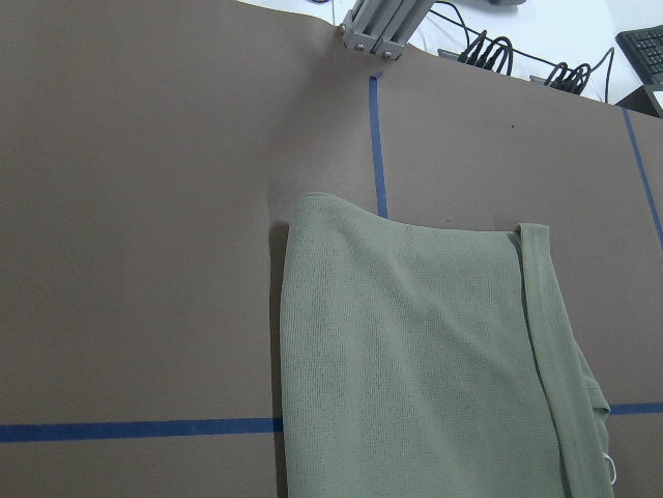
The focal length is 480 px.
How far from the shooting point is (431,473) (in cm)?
38.3

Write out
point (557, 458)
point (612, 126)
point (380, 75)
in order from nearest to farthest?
point (557, 458)
point (380, 75)
point (612, 126)

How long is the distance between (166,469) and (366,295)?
199 mm

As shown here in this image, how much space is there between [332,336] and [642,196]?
0.49 metres

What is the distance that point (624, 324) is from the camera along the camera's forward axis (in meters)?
0.53

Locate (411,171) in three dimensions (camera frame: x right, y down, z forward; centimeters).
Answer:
(8.1, -8.2, 49.1)

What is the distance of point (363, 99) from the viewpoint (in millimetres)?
499

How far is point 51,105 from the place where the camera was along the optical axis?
14.76 inches

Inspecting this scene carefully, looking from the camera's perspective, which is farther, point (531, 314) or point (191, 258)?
point (531, 314)

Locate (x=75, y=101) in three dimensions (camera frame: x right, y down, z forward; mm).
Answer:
(-205, -120, 383)

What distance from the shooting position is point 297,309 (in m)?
0.38

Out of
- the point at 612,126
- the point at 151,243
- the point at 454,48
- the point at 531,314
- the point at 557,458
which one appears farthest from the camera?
the point at 454,48

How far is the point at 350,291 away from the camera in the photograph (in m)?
0.41

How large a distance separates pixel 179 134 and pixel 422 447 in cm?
32.6

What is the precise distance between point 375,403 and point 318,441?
0.187 ft

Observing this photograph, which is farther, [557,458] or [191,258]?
[557,458]

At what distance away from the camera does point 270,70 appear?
46.7cm

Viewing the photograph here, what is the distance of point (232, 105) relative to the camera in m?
0.44

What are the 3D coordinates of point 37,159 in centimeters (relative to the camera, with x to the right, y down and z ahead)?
(-21.8, -6.9, 35.7)

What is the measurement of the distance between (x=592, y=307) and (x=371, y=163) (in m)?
0.29

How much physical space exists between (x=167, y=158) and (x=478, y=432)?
34.7 cm

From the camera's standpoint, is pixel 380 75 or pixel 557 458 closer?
pixel 557 458

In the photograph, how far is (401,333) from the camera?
41.6 centimetres
